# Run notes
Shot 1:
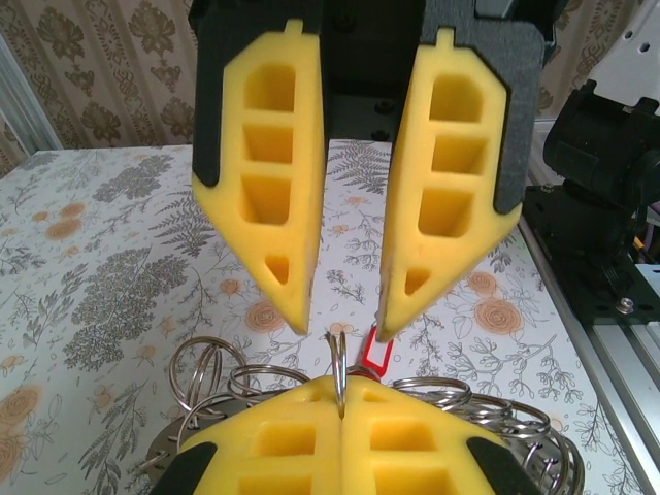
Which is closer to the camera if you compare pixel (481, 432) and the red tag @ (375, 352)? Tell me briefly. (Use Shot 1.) Going with pixel (481, 432).
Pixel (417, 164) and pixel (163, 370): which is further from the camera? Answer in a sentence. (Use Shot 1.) Pixel (163, 370) is further away.
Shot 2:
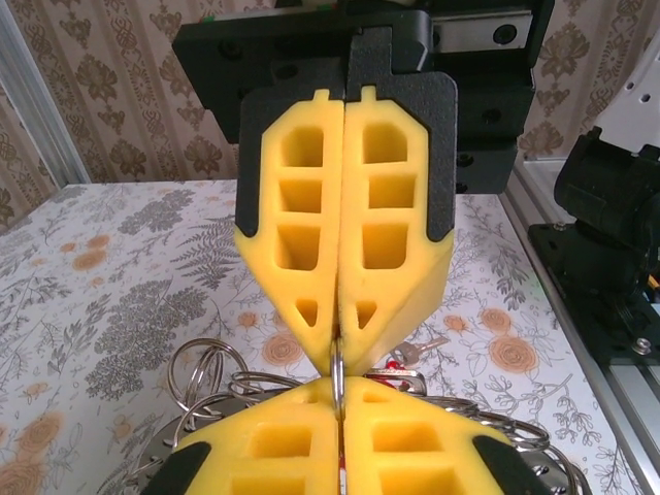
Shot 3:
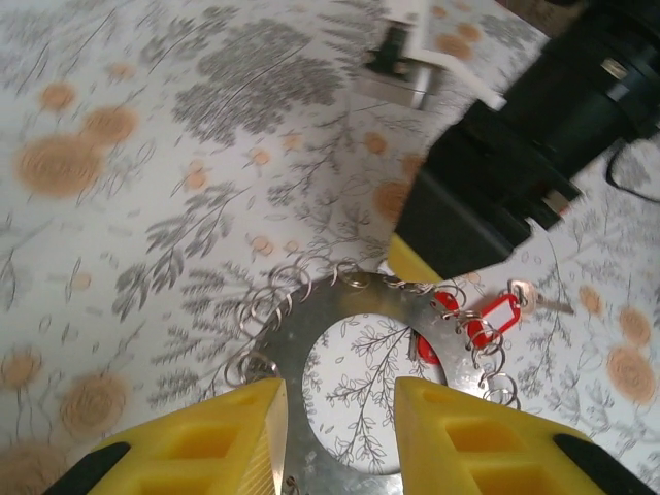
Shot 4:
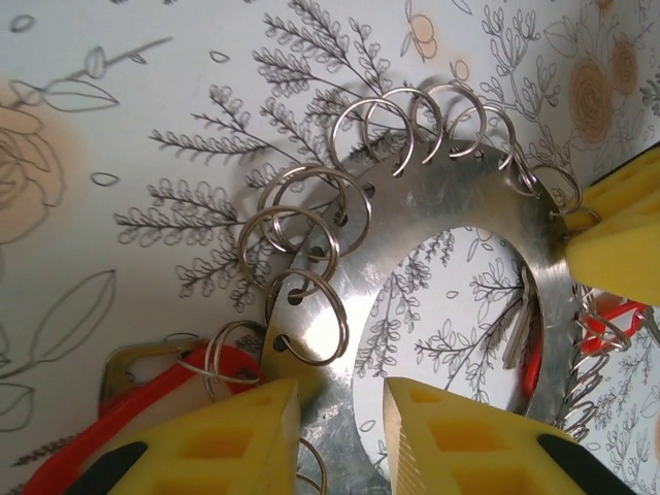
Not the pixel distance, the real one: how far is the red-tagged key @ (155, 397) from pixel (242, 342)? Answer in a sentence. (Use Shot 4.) I get 0.9 inches.
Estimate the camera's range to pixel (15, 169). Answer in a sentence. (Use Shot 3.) Pixel (15, 169) sits about 9.1 inches away.
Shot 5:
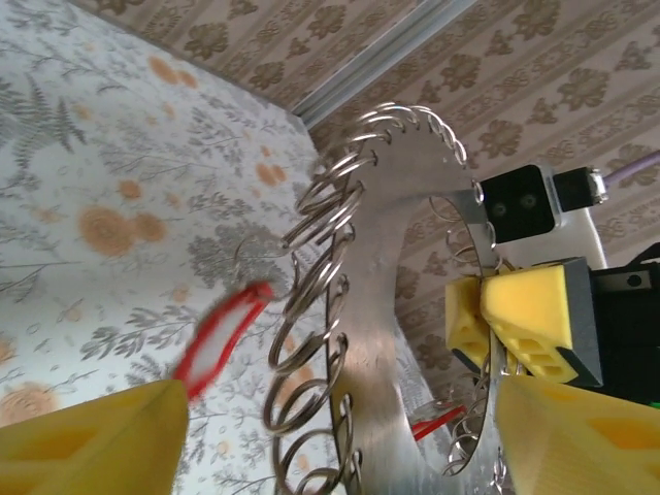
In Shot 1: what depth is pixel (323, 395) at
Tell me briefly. Around 3.2 inches.
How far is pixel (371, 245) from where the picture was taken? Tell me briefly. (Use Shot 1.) About 16.8 inches.
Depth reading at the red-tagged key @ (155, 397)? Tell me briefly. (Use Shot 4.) About 3.3 inches from the camera.
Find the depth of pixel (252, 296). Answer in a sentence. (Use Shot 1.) I'd say 15.0 inches.
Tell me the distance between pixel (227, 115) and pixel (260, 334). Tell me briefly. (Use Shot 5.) roughly 12.8 inches
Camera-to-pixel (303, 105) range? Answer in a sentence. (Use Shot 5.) The camera is 32.4 inches from pixel (303, 105).
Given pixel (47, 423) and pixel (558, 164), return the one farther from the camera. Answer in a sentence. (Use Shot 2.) My answer is pixel (558, 164).
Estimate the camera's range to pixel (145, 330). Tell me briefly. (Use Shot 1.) Depth: 14.1 inches.
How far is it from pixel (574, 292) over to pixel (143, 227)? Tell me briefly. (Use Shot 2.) Around 21.1 inches.
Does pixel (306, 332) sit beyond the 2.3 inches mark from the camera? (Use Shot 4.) yep
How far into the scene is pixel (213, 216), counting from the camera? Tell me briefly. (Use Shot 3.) 9.9 inches or so.
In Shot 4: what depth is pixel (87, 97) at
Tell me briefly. Somewhere near 3.1 inches.
